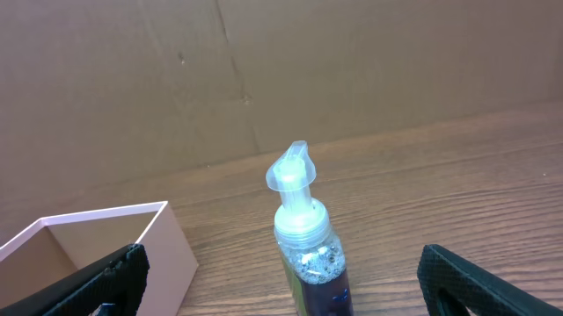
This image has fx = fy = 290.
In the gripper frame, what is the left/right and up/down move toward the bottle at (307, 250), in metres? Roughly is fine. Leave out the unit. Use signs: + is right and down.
0.02, 0.07
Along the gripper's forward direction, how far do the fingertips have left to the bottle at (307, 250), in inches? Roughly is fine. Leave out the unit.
3
